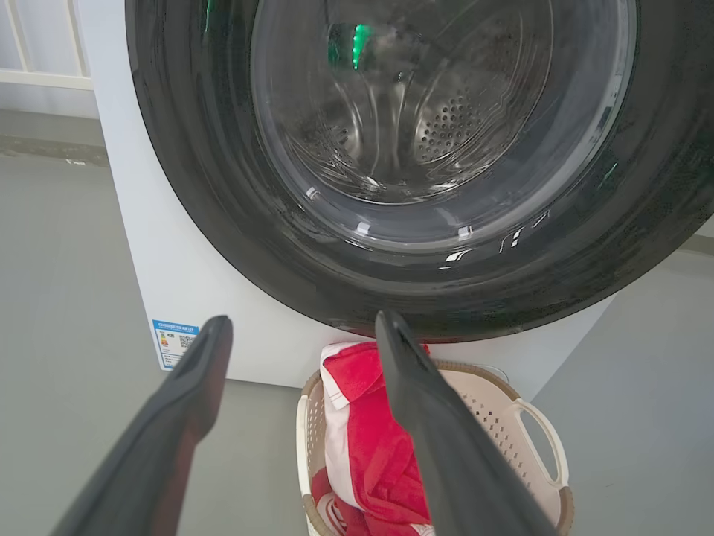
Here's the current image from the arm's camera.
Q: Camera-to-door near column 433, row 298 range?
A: about 395 mm
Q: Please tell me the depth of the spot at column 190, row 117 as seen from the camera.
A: about 283 mm
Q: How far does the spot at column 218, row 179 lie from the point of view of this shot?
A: about 315 mm
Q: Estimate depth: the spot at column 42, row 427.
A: about 445 mm
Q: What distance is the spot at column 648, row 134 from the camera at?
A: about 299 mm
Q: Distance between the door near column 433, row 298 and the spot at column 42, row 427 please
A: about 545 mm
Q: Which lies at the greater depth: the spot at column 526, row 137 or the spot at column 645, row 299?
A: the spot at column 645, row 299
